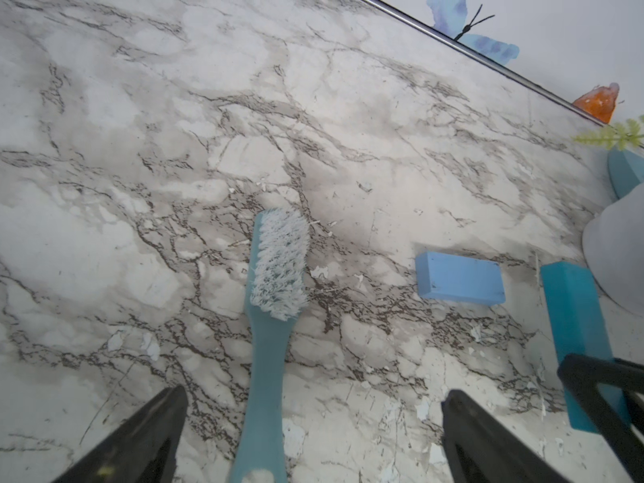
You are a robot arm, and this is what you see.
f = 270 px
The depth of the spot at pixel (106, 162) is 17.3 cm.
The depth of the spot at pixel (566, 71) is 35.7 cm.
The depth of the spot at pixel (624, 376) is 13.6 cm.
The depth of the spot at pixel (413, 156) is 25.0 cm.
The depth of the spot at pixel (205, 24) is 24.3 cm.
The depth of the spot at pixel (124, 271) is 15.3 cm.
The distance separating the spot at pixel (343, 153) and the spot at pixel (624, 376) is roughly 20.5 cm.
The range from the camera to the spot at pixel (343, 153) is 23.0 cm.
